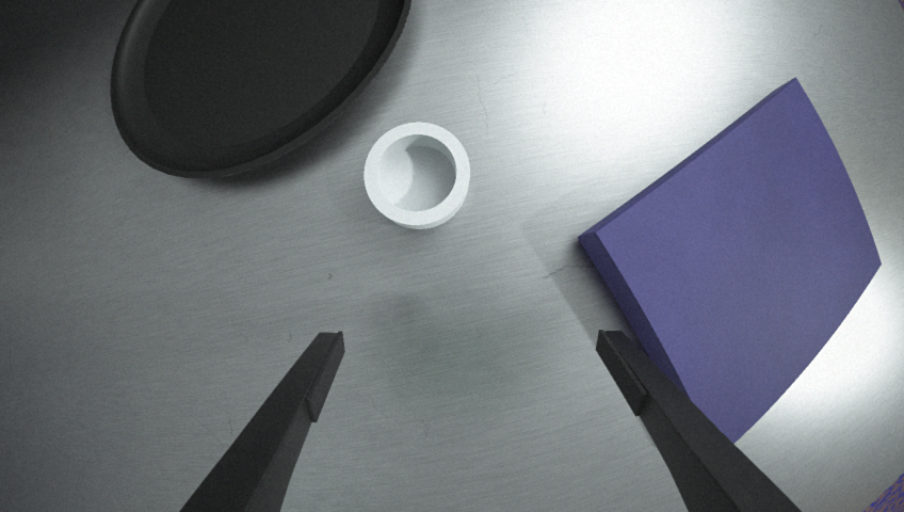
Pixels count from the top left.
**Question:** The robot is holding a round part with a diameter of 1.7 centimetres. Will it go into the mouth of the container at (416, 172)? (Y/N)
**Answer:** Y

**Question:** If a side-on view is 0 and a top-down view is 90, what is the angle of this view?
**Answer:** around 87°

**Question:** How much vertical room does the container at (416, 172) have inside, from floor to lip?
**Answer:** around 1.3 centimetres

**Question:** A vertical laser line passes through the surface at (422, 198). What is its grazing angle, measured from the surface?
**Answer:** around 90°

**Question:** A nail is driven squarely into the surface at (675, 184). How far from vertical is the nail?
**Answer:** around 0°

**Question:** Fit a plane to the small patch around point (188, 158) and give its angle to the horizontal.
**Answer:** around 27°

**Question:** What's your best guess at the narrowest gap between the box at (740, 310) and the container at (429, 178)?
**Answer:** around 4.5 centimetres

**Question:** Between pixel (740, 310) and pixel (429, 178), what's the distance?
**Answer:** around 13.2 centimetres

